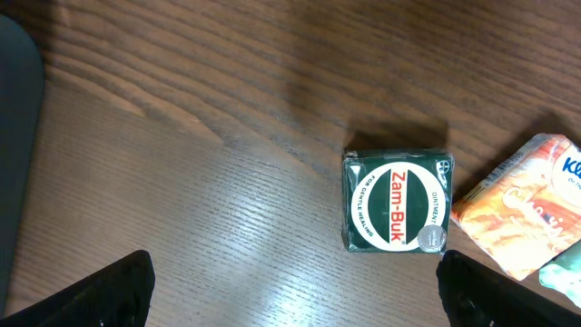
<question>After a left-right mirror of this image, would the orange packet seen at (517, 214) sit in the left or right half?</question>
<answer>left</answer>
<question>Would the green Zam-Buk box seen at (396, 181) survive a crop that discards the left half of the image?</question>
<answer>yes</answer>
